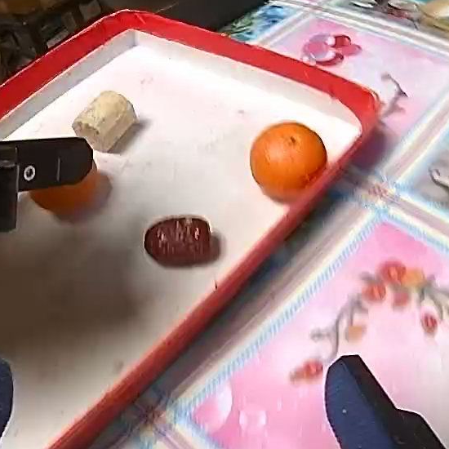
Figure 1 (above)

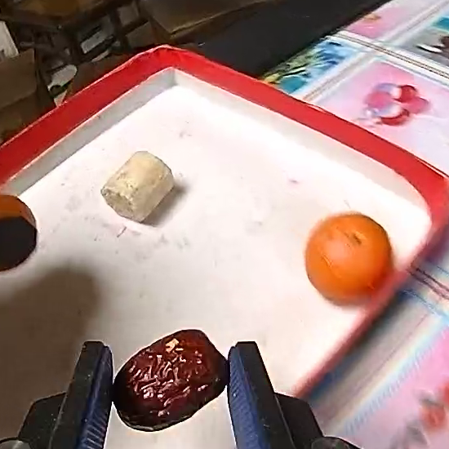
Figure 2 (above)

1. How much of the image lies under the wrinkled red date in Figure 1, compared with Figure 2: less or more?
more
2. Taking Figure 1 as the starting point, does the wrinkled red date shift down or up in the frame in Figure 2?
down
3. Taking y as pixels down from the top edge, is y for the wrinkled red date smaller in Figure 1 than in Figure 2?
yes
